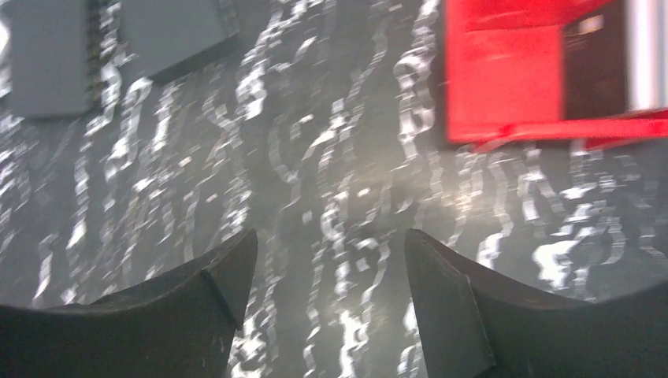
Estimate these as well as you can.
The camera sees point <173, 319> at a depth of 7.4 cm.
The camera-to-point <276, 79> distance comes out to 34.0 cm.
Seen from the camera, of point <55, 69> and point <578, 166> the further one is point <55, 69>.
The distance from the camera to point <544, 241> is 29.5 cm.
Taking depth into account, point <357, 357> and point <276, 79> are 28.1 cm apart.
